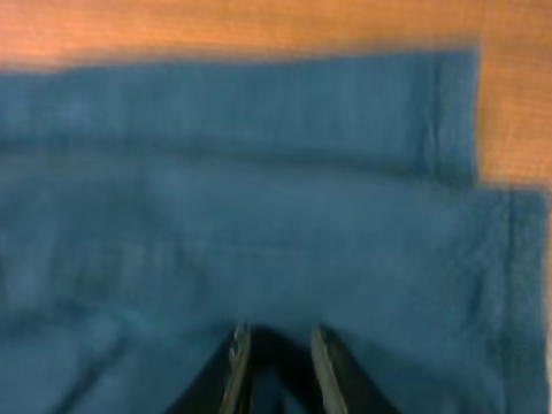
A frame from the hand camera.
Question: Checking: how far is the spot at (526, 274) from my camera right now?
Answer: 110 millimetres

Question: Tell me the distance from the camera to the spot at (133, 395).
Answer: 107 millimetres

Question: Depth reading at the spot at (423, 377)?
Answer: 103 millimetres

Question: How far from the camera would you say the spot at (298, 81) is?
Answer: 125 millimetres

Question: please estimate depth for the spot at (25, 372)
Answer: 109 millimetres

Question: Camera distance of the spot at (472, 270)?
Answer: 110 millimetres

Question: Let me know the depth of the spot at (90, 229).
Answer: 118 millimetres

